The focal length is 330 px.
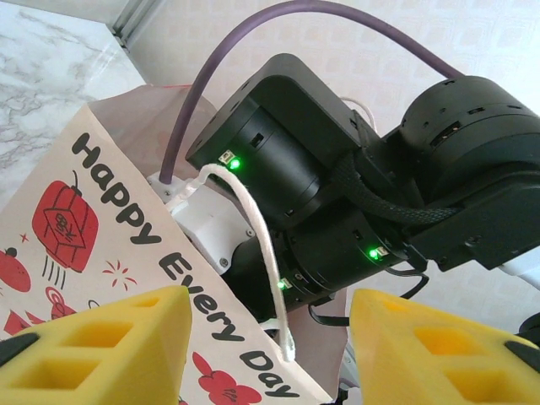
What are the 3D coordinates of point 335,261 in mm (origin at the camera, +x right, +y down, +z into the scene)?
(34, 32, 171)

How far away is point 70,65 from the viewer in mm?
529

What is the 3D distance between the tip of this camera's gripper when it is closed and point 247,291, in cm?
11.4

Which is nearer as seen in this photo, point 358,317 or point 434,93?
point 358,317

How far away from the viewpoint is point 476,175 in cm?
12.7

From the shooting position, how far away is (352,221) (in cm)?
16.1

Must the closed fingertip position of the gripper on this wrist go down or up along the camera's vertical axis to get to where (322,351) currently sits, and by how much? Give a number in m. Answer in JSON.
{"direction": "down", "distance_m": 0.077}

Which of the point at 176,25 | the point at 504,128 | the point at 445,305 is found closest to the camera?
the point at 504,128

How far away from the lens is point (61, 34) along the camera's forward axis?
1.803ft

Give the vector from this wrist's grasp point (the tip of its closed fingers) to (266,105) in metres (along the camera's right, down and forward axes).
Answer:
(-0.002, -0.069, 0.040)

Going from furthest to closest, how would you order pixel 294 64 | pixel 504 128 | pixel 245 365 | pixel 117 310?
pixel 245 365, pixel 294 64, pixel 504 128, pixel 117 310

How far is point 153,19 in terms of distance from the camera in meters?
0.696

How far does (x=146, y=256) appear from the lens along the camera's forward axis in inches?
7.25

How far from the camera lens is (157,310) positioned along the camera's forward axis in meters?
0.075

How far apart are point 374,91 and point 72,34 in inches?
21.00

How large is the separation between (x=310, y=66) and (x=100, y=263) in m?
0.521

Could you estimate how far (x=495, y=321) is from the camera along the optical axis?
58.4 centimetres

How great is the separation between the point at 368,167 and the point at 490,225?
0.051 m

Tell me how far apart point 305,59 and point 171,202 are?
0.515m

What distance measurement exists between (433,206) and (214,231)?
0.124m

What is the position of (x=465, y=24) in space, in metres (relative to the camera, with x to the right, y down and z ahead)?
(0.296, -0.265, 0.492)

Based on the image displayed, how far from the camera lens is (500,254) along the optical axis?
0.436 feet

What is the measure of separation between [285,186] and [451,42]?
50.7 centimetres

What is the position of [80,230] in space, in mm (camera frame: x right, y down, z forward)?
(-112, 18, 194)

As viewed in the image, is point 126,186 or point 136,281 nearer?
point 126,186

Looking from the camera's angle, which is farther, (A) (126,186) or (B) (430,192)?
(A) (126,186)

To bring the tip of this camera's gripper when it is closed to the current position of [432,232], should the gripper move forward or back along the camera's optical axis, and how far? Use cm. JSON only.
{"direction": "forward", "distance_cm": 3.6}
